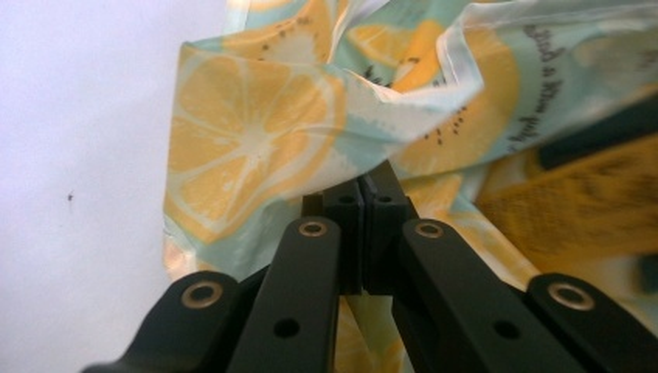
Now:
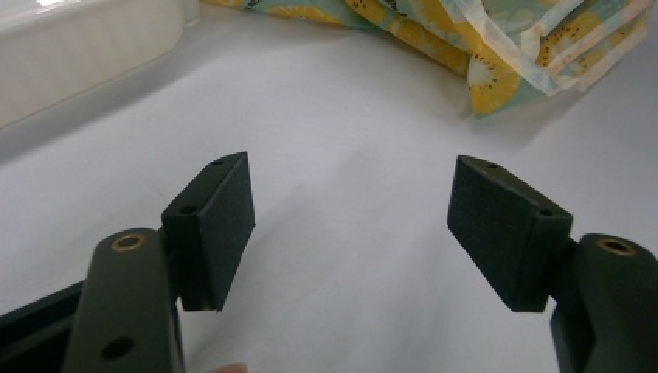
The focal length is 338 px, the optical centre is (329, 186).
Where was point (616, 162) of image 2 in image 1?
out of view
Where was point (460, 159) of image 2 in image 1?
on the gripper
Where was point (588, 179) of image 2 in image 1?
out of view
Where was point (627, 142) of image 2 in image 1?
out of view
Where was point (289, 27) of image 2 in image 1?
out of view
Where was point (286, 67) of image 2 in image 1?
out of view
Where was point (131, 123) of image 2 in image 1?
out of view
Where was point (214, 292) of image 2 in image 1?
on the gripper
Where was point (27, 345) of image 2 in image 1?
on the gripper
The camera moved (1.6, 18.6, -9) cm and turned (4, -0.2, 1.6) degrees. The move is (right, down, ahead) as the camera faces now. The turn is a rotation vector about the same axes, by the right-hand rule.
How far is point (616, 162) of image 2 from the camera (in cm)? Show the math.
Same point in image 1: out of view, so can't triangulate
Estimated depth ≈ 18.9 cm
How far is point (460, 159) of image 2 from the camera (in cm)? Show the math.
Same point in image 1: it moves with the camera, so can't triangulate
Estimated depth ≈ 10.2 cm
